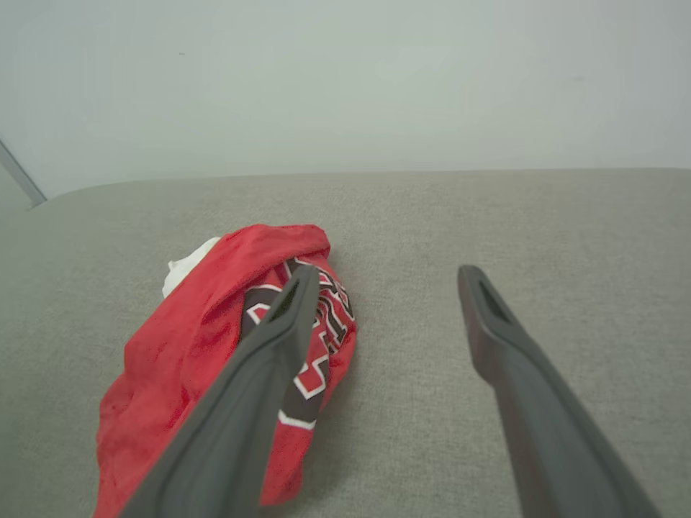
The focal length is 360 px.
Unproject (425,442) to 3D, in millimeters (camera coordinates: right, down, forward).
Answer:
(48, 111, 207)

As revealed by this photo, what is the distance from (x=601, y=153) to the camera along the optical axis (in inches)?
20.69

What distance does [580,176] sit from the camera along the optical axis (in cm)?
39.5

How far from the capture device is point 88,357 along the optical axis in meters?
0.312

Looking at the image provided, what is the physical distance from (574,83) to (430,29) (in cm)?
22.7

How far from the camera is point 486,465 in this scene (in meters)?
0.192

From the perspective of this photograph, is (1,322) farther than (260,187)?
No

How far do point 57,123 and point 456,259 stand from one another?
0.918 meters

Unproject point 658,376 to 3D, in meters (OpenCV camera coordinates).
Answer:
(0.200, 0.076, 0.200)

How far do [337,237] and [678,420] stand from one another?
0.299 m

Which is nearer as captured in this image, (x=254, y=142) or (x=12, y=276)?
(x=12, y=276)

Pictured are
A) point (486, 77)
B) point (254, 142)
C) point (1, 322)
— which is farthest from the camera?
point (254, 142)

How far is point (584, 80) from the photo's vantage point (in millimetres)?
471

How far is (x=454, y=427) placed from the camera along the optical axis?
0.209m

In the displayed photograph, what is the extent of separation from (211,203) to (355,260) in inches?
9.94

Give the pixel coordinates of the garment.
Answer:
[184, 359]

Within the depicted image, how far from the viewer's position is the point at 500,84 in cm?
50.8

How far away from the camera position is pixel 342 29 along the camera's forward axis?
525mm
